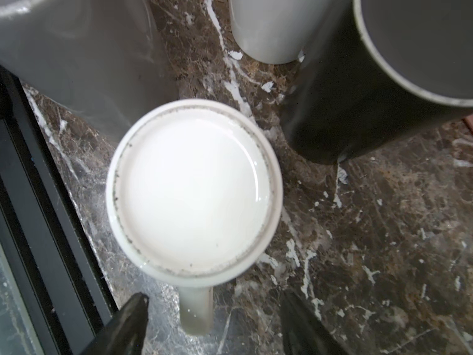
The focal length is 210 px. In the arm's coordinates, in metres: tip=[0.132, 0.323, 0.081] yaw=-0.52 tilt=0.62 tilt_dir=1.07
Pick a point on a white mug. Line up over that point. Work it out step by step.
White mug: pixel (195, 190)
Spot straight below the gripper: (214, 267)
Gap right in the picture: about -0.007 m
Gap up in the picture: about 0.047 m
Picture right, in the arm's axes = (cos(yaw), sin(yaw)) = (cos(-0.52), sin(-0.52)) = (0.868, -0.497)
Picture up, in the arm's axes = (-sin(yaw), cos(yaw)) = (0.497, 0.868)
Move = gap right * picture right + gap up * picture up = -0.007 * (0.868, -0.497) + 0.047 * (0.497, 0.868) = (0.017, 0.044) m
New position = tip + move = (0.132, 0.323) + (0.017, 0.044) = (0.149, 0.367) m
Distance to move = sqrt(0.017^2 + 0.044^2) = 0.047 m
Lined up before the move (within 0.02 m)? 0.047 >= 0.02, so no
